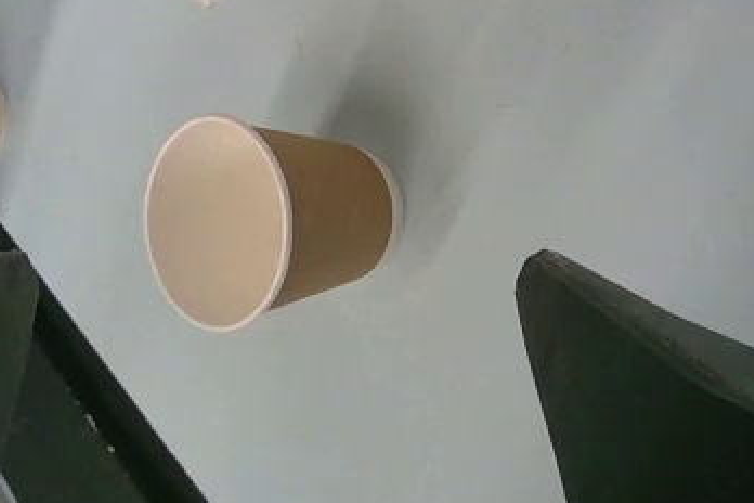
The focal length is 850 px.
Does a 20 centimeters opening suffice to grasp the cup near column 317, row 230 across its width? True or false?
True
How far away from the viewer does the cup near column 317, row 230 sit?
33.5 centimeters
